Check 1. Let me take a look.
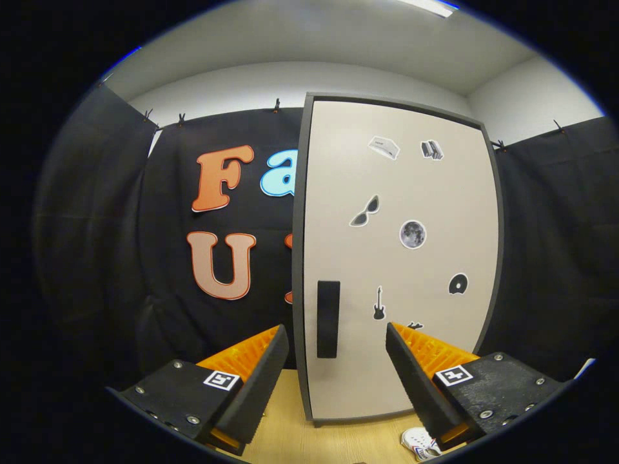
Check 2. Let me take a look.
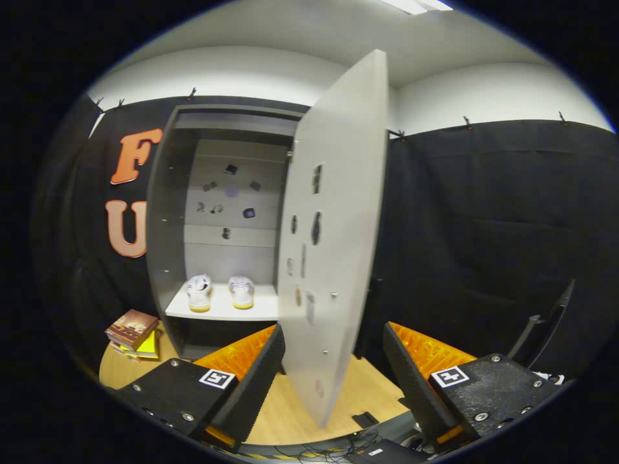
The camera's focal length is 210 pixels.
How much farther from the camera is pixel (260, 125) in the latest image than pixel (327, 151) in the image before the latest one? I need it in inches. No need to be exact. 7
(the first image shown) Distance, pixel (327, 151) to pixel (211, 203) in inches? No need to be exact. 23
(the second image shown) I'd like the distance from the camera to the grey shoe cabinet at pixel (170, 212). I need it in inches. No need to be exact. 21
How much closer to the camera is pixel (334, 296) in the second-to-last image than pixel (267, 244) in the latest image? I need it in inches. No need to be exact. 21
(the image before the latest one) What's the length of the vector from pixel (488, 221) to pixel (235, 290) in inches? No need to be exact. 29
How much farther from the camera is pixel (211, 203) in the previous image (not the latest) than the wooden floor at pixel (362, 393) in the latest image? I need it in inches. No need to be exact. 10
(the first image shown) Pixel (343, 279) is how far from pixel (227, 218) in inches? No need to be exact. 23
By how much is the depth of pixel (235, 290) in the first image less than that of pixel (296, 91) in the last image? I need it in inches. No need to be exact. 15
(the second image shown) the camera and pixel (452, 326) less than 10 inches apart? No.
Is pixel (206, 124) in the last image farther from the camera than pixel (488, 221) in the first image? Yes.
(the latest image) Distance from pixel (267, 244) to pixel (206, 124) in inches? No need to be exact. 21
